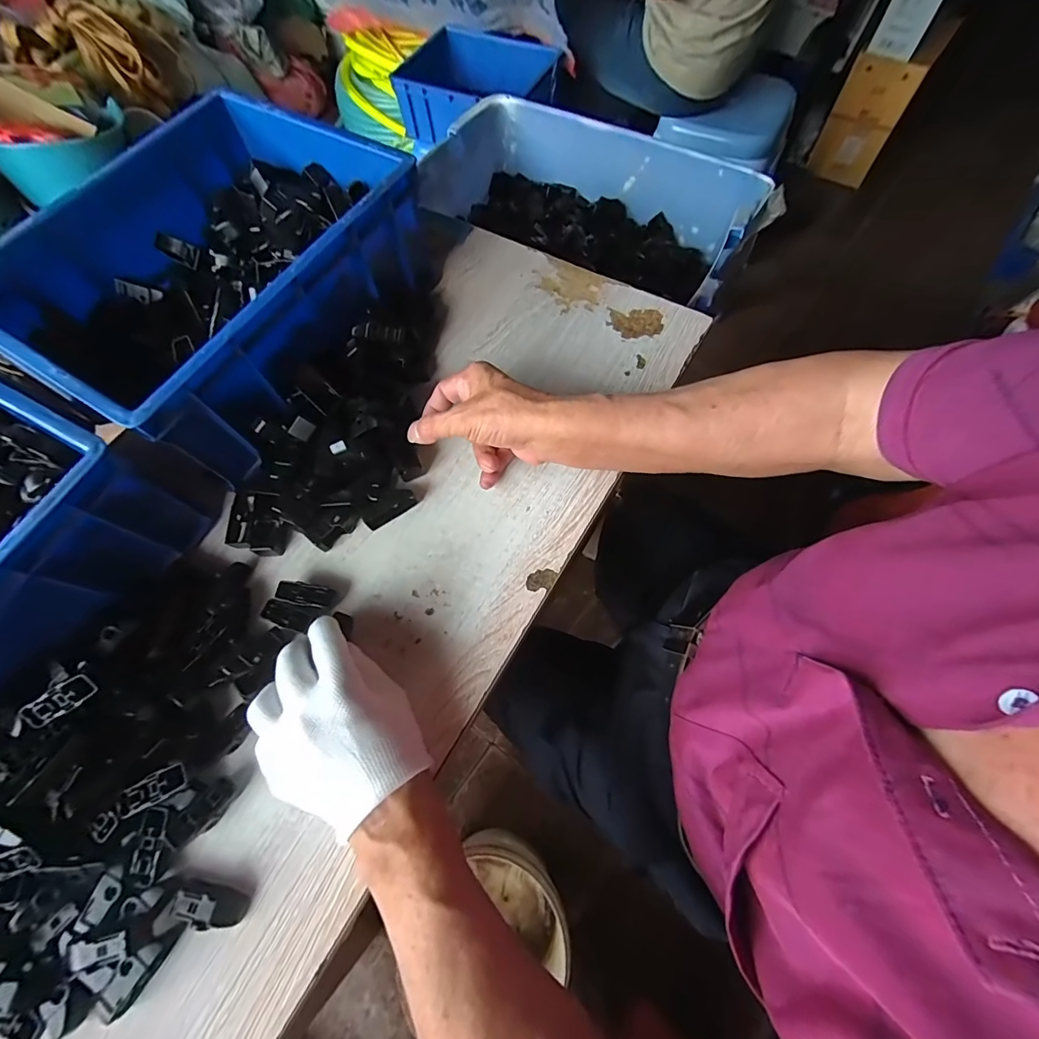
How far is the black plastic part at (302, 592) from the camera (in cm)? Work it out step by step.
Opposite edges: (276, 588), (336, 598)
Physical span ≈ 5.2 cm
Span in pixels = √((336 − 276)² + (598 − 588)²) = 61 px
Focal length ≈ 450 px
Depth = focal length × physical span ÷ span in pixels = 450 × 5.2 ÷ 61 = 38.4 cm
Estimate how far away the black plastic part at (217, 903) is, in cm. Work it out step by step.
Opposite edges: (175, 895), (247, 912)
Physical span ≈ 5.0 cm
Span in pixels = √((247 − 175)² + (912 − 895)²) = 74 px
Depth = focal length × physical span ÷ span in pixels = 450 × 5.0 ÷ 74 = 30.4 cm
